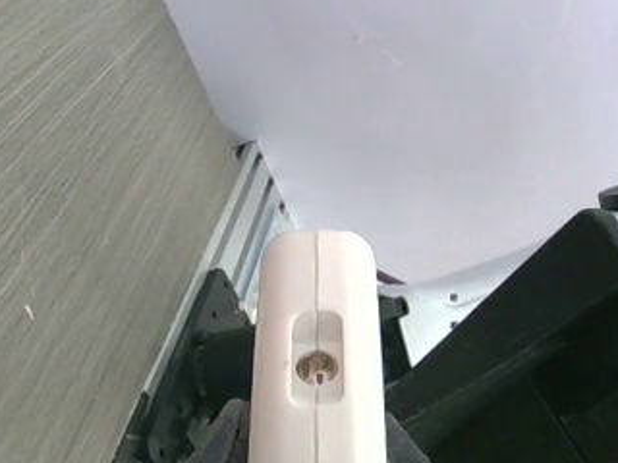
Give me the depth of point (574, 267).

Approx. 0.19 m

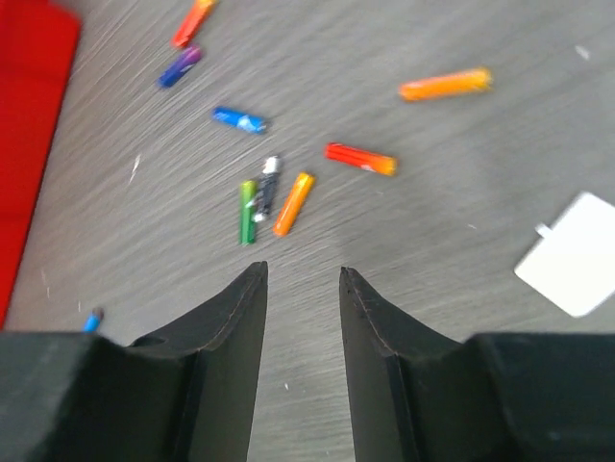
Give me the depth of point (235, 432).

Approx. 0.09 m

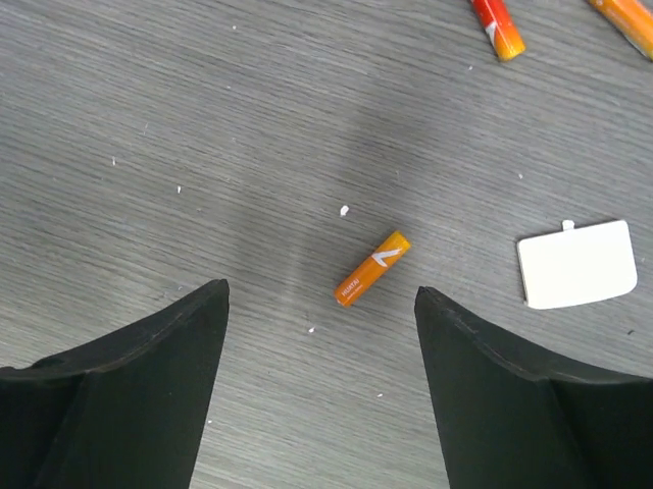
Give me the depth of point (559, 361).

Approx. 0.08 m

